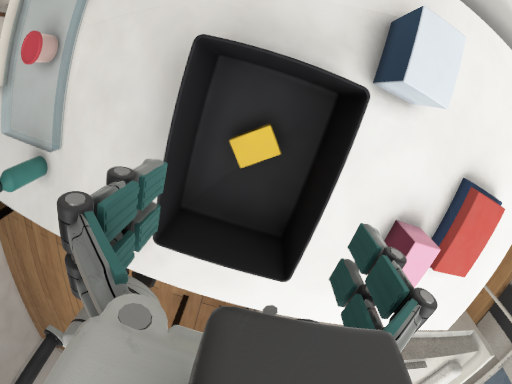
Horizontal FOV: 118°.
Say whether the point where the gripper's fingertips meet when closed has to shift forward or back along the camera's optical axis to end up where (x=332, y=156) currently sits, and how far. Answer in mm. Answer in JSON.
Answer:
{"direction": "forward", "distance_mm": 185}

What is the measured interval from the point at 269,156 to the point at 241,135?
2.18 inches

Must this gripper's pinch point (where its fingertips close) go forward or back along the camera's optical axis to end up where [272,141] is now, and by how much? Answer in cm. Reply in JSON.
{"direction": "forward", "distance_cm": 23.2}

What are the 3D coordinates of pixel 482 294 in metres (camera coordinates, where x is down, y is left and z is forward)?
(1.232, -2.722, 1.904)

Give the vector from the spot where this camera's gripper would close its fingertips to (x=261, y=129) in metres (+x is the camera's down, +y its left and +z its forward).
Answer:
(-0.118, -0.008, 0.226)

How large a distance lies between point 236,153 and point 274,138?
0.065 m

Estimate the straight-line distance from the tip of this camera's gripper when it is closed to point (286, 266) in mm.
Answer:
266

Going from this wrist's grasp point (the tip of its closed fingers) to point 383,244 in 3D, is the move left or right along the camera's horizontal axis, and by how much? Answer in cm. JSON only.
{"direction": "right", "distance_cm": 7.0}

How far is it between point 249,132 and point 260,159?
0.153ft

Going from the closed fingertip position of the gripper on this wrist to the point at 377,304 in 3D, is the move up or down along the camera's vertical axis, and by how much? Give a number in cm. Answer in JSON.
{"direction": "down", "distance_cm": 3.2}

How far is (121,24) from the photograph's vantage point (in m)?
0.339

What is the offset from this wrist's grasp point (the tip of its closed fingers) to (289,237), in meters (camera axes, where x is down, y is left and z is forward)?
(0.059, -0.059, 0.284)

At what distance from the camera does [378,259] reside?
11.3cm

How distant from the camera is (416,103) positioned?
0.343 m

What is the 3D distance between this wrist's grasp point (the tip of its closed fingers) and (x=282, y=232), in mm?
335

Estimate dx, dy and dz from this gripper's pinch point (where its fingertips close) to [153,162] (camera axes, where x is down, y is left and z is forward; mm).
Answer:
(-38, 56, -23)

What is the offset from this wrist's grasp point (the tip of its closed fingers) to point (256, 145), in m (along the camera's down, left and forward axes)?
(-0.095, -0.001, 0.236)

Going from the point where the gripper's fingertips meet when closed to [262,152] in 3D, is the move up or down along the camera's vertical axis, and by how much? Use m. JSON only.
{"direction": "up", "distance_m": 0.084}

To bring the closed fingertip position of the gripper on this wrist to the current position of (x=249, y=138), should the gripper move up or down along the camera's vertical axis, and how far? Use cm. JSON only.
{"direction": "up", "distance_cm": 10.5}

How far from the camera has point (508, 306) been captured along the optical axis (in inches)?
65.83
